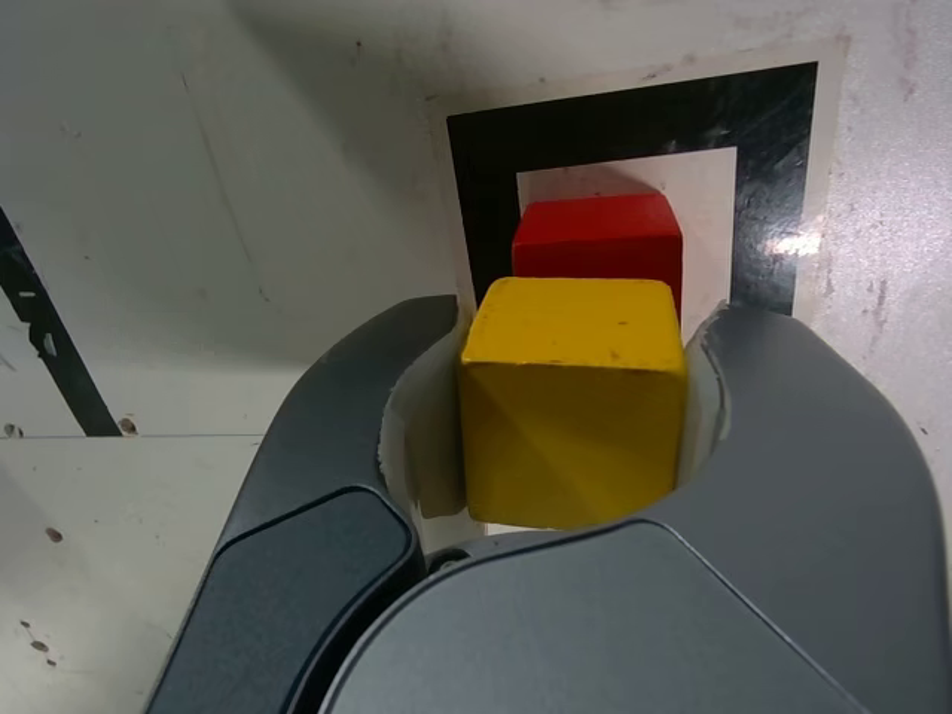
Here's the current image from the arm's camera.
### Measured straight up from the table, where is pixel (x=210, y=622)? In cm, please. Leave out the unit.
14.1

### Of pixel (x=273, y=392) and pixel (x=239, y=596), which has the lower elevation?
pixel (x=273, y=392)

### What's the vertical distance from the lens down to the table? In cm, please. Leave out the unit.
17.6

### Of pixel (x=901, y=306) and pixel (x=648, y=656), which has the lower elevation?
pixel (x=901, y=306)

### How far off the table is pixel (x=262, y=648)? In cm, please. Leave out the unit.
14.3

